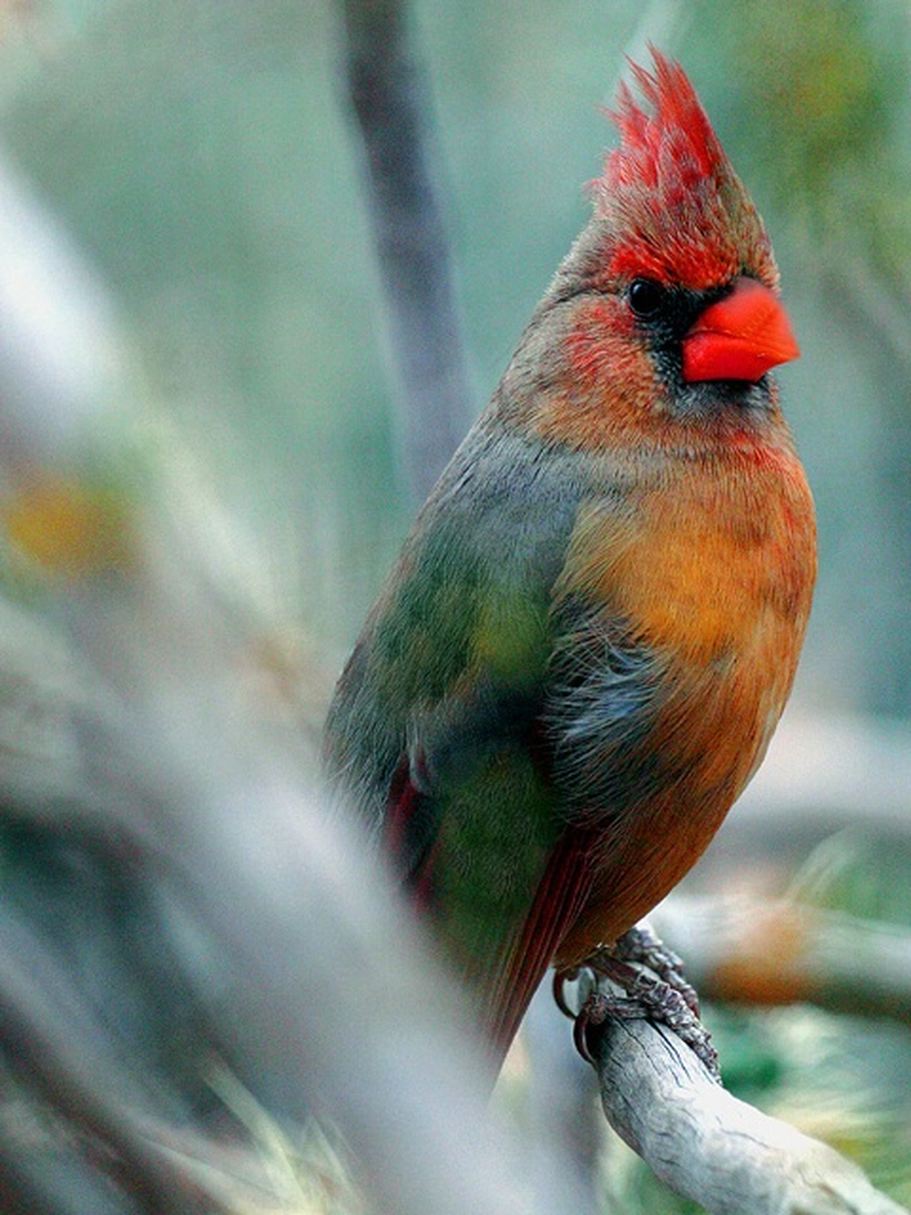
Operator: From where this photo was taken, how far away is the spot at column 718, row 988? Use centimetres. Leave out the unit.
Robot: 41.8
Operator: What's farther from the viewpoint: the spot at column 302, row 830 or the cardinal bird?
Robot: cardinal bird
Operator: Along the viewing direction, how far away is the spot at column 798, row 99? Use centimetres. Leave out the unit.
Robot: 25.3
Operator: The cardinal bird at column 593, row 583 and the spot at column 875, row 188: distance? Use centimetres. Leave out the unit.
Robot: 11.5
